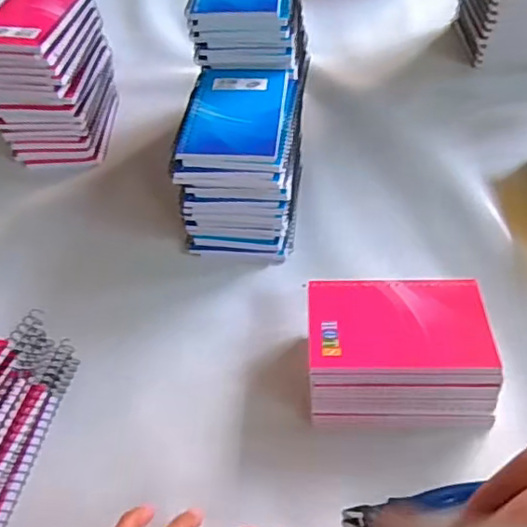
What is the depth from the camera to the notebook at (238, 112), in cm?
50.2
